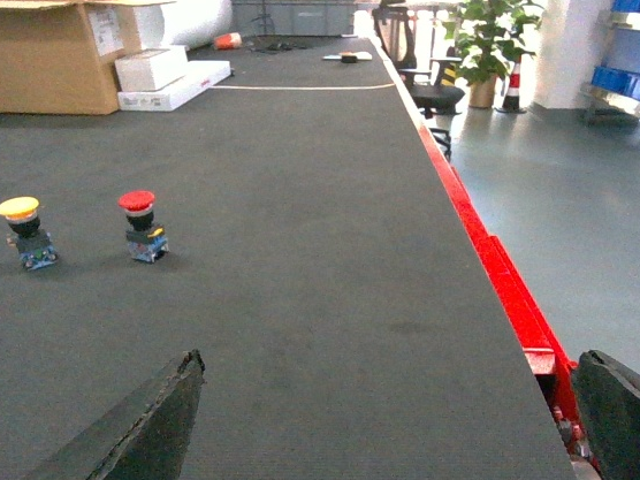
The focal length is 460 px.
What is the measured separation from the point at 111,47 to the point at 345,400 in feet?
3.826

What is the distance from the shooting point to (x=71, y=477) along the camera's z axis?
0.212 feet

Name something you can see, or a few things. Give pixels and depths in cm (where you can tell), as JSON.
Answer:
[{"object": "potted plant", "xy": [485, 20]}, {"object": "red strip", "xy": [498, 267], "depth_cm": 54.4}]

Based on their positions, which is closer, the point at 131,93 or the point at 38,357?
the point at 38,357

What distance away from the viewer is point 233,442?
1.112 ft

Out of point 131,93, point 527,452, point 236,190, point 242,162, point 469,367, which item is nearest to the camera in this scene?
point 527,452

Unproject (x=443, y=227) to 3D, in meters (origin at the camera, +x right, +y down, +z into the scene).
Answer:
(0.172, -0.017, 0.636)

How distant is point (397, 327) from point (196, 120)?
34.98 inches

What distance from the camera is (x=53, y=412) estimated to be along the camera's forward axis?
36.8cm

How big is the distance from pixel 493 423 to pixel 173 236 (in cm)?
45.2

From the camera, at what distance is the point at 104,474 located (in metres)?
0.066

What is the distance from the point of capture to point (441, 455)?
0.322m

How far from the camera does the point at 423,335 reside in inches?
17.08

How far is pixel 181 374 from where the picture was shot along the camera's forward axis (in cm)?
8.8

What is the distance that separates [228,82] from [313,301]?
1314 millimetres

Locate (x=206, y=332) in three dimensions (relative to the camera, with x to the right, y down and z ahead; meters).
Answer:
(-0.109, 0.089, 0.449)

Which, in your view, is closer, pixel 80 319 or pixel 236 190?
pixel 80 319

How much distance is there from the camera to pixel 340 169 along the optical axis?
84.9 centimetres
